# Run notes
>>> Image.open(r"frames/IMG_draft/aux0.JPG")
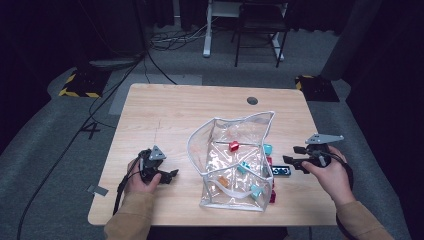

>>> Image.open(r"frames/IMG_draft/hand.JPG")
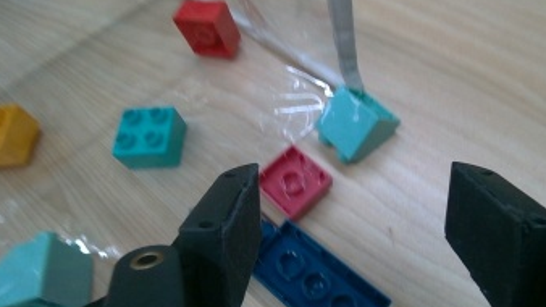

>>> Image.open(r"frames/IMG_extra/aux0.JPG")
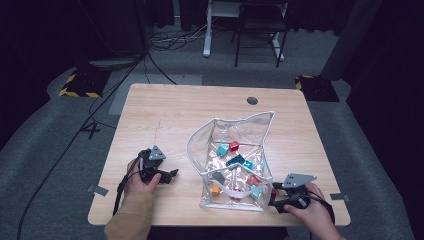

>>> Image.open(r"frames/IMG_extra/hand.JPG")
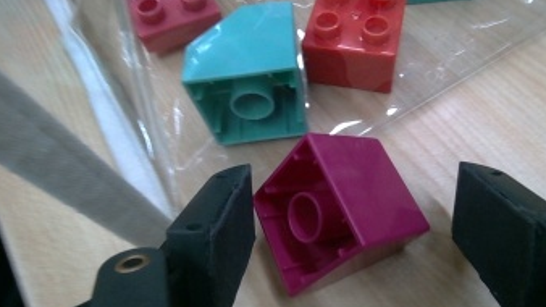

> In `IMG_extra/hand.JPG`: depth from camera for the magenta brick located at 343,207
0.078 m
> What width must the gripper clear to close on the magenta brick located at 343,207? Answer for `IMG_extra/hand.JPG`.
0.039 m
